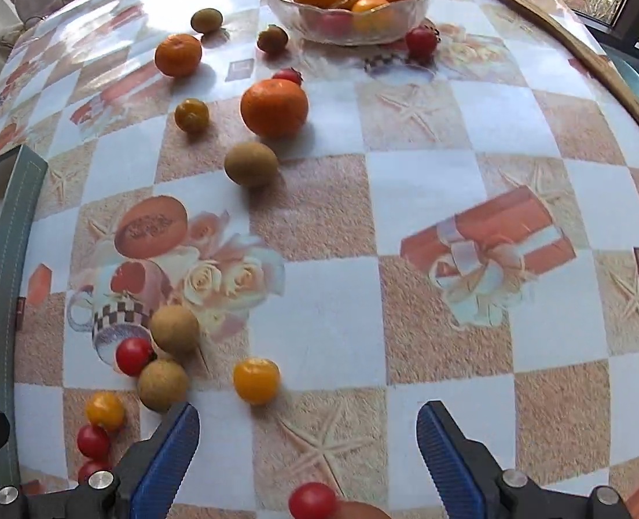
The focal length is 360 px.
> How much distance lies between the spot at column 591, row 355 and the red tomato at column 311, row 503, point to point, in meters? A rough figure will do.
Straight line: 0.16 meters.
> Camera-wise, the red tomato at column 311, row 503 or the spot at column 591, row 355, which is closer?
Closer: the red tomato at column 311, row 503
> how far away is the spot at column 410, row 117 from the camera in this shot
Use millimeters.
Roughly 203 millimeters from the viewpoint.
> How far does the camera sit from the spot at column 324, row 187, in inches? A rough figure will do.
Around 8 inches.
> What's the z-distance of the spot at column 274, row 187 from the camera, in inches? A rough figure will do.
Looks like 8 inches.
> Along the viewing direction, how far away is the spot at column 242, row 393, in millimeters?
I'd estimate 148 millimeters.
